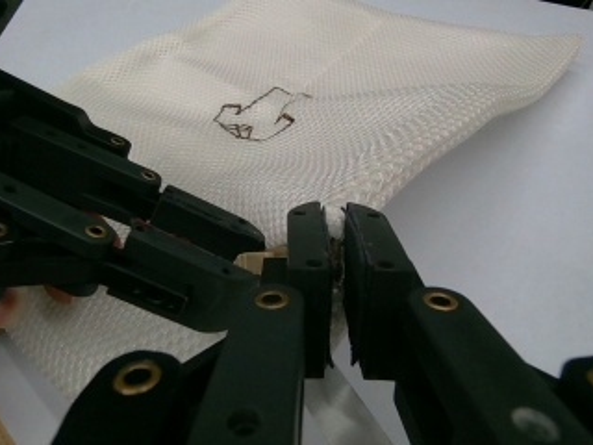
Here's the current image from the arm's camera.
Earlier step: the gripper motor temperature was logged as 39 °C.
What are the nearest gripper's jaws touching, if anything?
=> The jaws appear to be at the edge of the white woven fabric.
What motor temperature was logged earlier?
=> The logged motor temperature was 39 °C.
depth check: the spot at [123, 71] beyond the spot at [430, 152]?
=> yes
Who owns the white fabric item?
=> Can't tell from the photo.
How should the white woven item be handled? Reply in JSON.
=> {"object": "white woven item", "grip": "gentle but firm", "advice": "Pull slowly and avoid snagging the weave"}
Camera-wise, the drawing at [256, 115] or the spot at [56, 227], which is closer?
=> spot at [56, 227]
